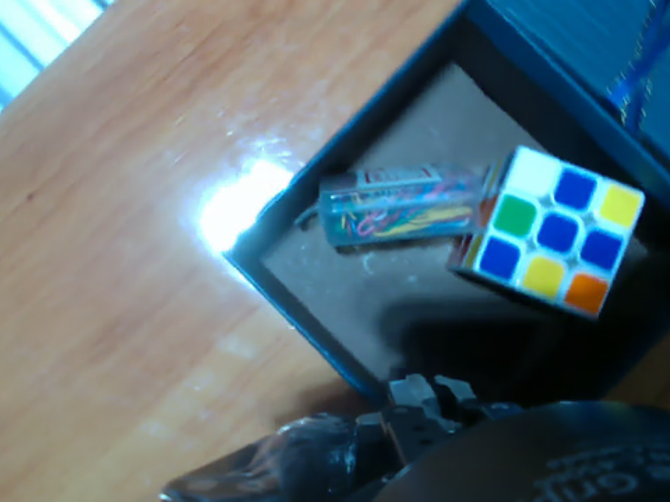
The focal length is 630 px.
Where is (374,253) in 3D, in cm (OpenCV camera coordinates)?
(2.0, 0.1, 31.9)

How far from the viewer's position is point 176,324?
32.1 cm

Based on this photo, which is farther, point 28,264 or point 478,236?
point 28,264

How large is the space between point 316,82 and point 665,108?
0.162 metres

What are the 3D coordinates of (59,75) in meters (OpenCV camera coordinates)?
(-0.141, -0.090, 0.322)

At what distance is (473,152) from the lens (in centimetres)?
32.0

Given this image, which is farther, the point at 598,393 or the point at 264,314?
the point at 264,314

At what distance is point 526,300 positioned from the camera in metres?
0.319

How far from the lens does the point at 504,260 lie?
26.3 cm

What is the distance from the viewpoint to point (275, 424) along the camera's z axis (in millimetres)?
321

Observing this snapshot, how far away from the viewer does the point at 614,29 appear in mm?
289

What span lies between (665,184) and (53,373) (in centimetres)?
29.5

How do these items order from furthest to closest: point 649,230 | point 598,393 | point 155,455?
point 155,455, point 649,230, point 598,393

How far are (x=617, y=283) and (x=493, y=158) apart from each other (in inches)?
3.45

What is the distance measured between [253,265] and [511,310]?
0.132 meters

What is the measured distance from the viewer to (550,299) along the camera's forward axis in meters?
0.262

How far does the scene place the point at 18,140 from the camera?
321 mm

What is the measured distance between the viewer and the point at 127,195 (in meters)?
0.321

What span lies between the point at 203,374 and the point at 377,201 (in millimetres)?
131

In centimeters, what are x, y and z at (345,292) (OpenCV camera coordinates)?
(0.5, 2.1, 32.0)

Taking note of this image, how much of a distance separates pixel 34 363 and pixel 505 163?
0.822ft

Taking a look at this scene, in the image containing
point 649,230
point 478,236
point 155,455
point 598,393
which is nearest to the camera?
point 598,393
